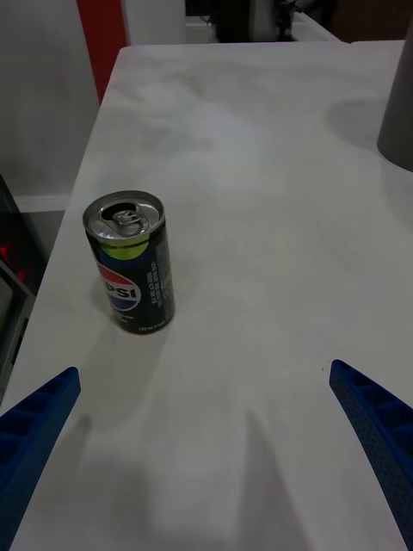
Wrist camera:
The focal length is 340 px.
Need depth of the can seen at (132,263) from the camera.
=> 21.1 cm
Does pixel (268,433) fall at a range of less than 10 cm from the camera?
=> no
camera to pixel (381,88) distance pls
=> 64.5 cm
The can seen at (132,263) is how far from pixel (381,88)?
=> 68.4 cm
Could you estimate how far pixel (86,496) is from the camera?
=> 19.5 cm
Is pixel (118,385) or pixel (15,129) the nearer one?
=> pixel (118,385)
Pixel (57,300) is how far from the camera?
=> 29.6 cm
What is the true 3D distance from pixel (57,300) to pixel (323,285)?
=> 23.8 cm
